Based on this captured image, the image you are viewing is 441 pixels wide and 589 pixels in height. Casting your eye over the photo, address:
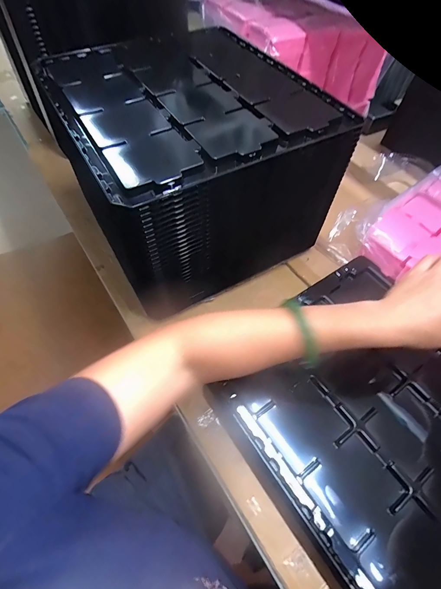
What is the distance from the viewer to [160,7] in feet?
1.82

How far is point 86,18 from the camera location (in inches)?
20.51

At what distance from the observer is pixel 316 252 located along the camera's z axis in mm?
589

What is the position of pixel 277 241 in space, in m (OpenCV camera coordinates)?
(0.093, -0.085, 0.504)

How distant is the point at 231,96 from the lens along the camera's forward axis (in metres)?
0.42

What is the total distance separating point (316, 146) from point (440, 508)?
0.48 meters

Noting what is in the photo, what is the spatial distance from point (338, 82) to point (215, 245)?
0.49 m

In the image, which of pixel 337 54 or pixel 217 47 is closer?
pixel 217 47

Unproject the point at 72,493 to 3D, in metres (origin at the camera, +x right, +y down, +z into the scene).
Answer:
(-0.100, 0.135, 0.211)

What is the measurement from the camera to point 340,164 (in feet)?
1.42

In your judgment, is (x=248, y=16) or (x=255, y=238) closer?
(x=255, y=238)

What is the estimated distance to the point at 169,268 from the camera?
0.42 metres

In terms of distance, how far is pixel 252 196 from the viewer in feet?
1.31

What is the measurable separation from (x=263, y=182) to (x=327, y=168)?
103mm

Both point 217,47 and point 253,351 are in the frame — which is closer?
point 253,351

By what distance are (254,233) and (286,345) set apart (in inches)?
7.67

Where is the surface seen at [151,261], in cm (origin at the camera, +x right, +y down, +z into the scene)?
(-8.6, -4.1, 38.9)

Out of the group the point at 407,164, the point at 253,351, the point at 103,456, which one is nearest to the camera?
the point at 103,456

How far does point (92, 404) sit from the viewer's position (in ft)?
0.80

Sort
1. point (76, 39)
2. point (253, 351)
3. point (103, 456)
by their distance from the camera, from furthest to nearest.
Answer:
point (76, 39), point (253, 351), point (103, 456)

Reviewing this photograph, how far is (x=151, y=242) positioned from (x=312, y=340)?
20.9 centimetres

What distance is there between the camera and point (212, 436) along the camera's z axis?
1.412 feet

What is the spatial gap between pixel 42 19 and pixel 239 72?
35.1 cm
